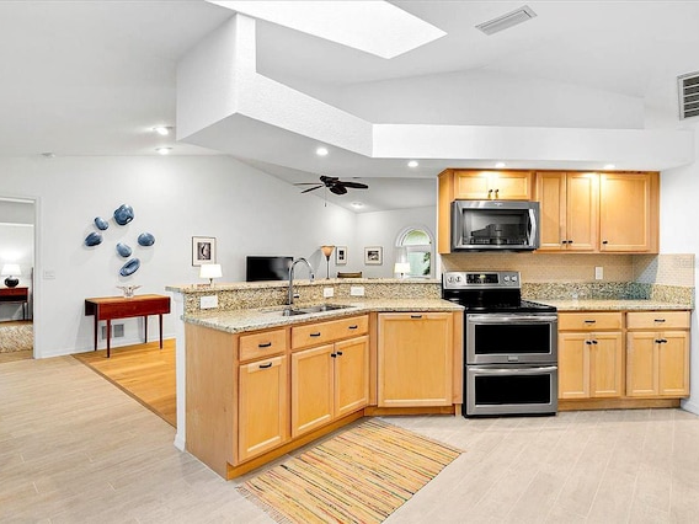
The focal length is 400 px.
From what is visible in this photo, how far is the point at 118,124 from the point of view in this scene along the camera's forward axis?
13.2 feet

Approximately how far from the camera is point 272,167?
7.53 m

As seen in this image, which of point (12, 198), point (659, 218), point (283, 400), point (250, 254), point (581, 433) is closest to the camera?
point (283, 400)

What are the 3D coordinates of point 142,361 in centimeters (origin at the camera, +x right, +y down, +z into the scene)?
(-263, 126, 507)

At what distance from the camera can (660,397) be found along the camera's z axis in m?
3.48

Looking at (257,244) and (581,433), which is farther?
(257,244)

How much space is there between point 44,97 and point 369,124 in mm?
2496

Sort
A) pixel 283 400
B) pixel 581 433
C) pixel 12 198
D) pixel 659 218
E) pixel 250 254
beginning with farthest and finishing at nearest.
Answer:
pixel 250 254 → pixel 12 198 → pixel 659 218 → pixel 581 433 → pixel 283 400

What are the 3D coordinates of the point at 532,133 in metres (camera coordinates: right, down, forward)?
(1.54, -1.08, 3.44)

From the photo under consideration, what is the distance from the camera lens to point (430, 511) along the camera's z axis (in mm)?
2074

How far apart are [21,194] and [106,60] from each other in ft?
11.7

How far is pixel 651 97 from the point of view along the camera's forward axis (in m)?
3.72

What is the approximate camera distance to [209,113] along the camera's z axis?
7.94 ft

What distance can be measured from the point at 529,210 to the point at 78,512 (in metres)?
3.78

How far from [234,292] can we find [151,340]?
4158 millimetres

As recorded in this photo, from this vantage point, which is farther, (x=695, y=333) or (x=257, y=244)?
(x=257, y=244)

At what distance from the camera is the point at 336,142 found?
2.94m

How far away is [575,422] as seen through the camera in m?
3.22

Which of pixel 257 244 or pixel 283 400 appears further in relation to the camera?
pixel 257 244

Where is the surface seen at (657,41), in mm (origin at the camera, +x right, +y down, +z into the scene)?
(2171, -1557, 2900)

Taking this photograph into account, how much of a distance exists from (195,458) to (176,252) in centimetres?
458

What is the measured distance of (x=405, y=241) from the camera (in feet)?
33.8

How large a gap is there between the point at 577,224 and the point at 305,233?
20.6 feet
